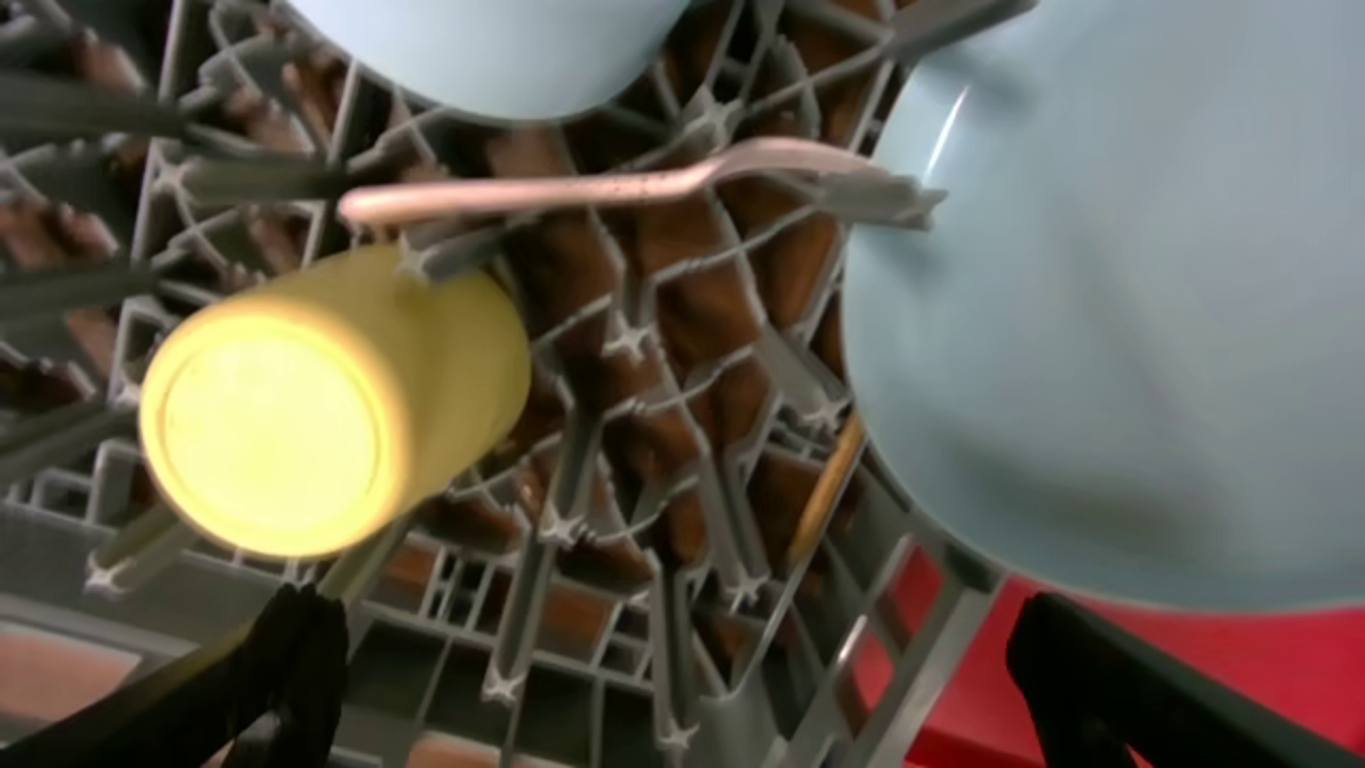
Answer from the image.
(1) How about the cup, does it exceed 10 cm across?
Solution: no
(2) How far is the cup from me, looking through this camera? Round it.
Solution: Its depth is about 14 cm.
